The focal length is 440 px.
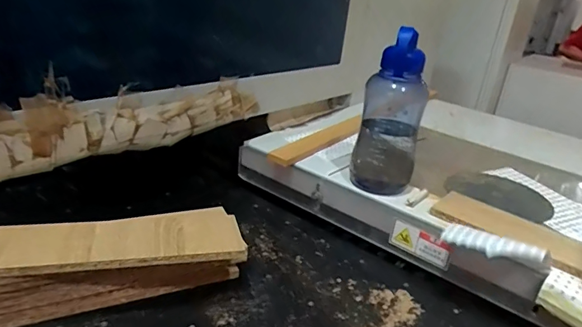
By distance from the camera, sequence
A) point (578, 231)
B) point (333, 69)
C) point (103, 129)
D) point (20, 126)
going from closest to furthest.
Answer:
point (20, 126)
point (103, 129)
point (578, 231)
point (333, 69)

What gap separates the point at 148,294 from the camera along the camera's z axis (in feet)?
2.005

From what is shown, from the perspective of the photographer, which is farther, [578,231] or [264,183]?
[264,183]

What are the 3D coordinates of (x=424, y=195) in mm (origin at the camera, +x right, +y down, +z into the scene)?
(225, 54, 743)

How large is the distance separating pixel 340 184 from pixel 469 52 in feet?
4.426

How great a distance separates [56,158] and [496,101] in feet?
6.361

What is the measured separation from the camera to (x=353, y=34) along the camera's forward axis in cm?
101.0

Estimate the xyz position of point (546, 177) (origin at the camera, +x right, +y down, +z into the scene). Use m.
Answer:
(0.539, 0.030, 0.932)

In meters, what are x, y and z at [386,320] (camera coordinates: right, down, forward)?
(0.136, 0.223, 0.630)

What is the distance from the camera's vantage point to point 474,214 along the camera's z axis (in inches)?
27.00

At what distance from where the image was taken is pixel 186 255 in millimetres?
561

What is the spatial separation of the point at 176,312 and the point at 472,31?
65.08 inches

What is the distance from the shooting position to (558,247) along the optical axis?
63.6cm

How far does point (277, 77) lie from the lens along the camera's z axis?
88.5 cm

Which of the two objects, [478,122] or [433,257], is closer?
[433,257]

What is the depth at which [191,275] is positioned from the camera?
637mm

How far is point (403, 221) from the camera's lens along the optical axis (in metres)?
0.695

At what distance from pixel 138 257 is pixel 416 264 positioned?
0.428 m

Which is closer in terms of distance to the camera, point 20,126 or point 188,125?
point 20,126

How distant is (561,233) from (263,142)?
1.783ft

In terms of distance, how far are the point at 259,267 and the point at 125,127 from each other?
29.7 centimetres

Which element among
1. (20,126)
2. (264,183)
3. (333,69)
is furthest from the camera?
(333,69)

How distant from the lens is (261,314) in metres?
0.611
